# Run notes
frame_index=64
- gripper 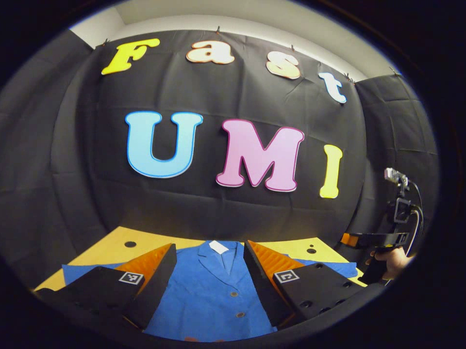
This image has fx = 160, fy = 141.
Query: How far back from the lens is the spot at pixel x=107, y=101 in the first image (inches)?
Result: 18.3 inches
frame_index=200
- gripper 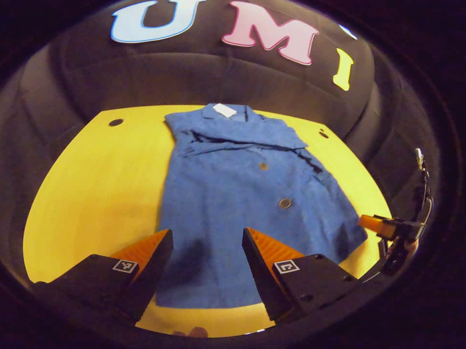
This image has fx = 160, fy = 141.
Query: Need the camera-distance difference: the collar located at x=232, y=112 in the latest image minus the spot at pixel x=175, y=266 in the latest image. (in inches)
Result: 14.6 inches
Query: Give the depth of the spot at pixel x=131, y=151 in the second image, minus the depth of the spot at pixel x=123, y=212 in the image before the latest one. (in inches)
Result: -10.7 inches
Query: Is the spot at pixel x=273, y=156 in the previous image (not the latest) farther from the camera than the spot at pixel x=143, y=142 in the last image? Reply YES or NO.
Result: YES
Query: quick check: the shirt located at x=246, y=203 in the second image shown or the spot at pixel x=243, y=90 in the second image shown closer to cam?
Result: The shirt located at x=246, y=203 in the second image shown
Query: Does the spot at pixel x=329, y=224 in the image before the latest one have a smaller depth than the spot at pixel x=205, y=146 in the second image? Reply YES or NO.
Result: NO
